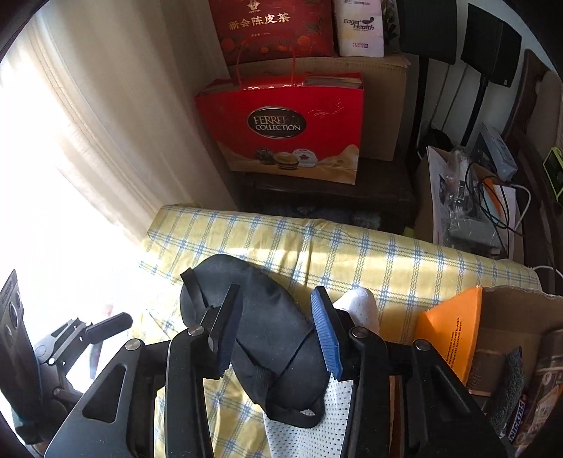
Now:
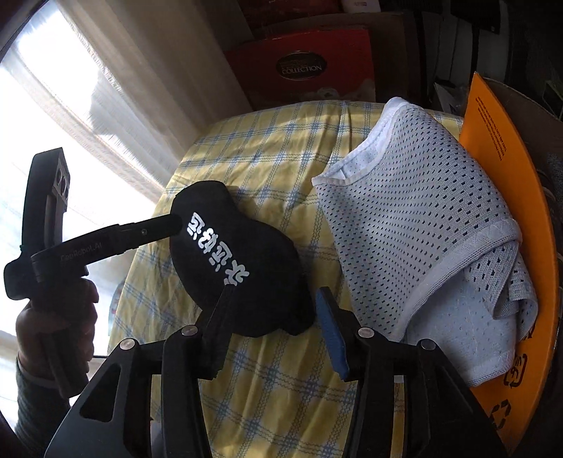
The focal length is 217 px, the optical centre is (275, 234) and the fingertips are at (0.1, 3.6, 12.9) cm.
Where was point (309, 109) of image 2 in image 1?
[266, 233]
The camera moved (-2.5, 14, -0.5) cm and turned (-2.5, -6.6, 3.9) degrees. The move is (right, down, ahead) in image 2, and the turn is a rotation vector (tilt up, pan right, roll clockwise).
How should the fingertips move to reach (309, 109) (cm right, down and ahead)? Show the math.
Same point in image 1: (266, 233)
Lens distortion: too large to triangulate
Depth by eye: about 22.7 cm
Right of the camera: about 4.0 cm
Down from the camera: about -15.0 cm
From the fingertips = (right, down, depth) - fingertips = (4.0, -15.0, 22.7) - (0.1, 3.6, 12.9) = (3.9, -18.6, 9.8) cm
Would closing now pinch that exact spot? no
